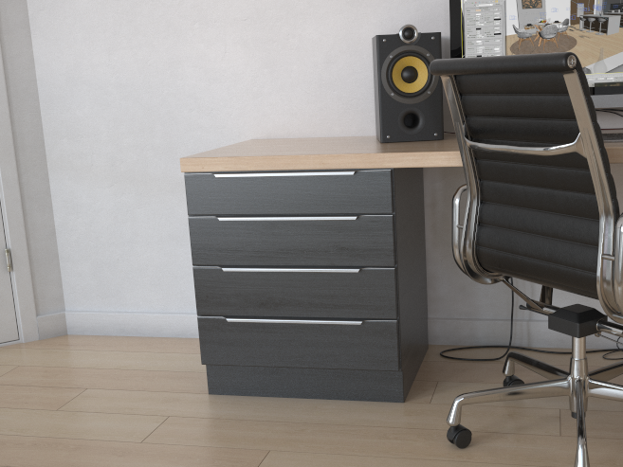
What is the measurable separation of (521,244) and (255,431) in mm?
910

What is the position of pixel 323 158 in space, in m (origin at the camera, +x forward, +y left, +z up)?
(2.36, -0.04, 0.21)

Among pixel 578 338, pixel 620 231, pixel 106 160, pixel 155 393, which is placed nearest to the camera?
pixel 620 231

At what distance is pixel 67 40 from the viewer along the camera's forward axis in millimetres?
3158

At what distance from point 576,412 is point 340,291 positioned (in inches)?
28.6

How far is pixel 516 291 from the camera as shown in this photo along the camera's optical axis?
226 cm

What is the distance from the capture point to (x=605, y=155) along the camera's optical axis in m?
1.74

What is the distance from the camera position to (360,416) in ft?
7.90

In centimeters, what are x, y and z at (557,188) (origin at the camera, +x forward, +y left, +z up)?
(191, -57, 11)

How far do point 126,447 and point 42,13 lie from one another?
5.58ft

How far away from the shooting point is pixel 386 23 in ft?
9.25

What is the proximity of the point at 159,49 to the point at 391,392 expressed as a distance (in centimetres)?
149

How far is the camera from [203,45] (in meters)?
3.02

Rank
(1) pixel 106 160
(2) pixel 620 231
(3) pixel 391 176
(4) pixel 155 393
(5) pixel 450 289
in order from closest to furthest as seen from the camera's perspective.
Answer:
(2) pixel 620 231, (3) pixel 391 176, (4) pixel 155 393, (5) pixel 450 289, (1) pixel 106 160

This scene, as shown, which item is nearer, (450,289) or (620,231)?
(620,231)

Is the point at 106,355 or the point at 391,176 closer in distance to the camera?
the point at 391,176

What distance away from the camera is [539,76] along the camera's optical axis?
5.91ft

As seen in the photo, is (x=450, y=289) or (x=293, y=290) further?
(x=450, y=289)

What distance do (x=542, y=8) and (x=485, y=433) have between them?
1280 mm

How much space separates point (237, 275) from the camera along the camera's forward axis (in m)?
2.50

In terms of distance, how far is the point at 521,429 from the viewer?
7.37 feet

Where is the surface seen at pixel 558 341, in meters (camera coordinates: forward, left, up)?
(2.86, -0.85, -0.37)

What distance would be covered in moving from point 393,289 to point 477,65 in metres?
0.74
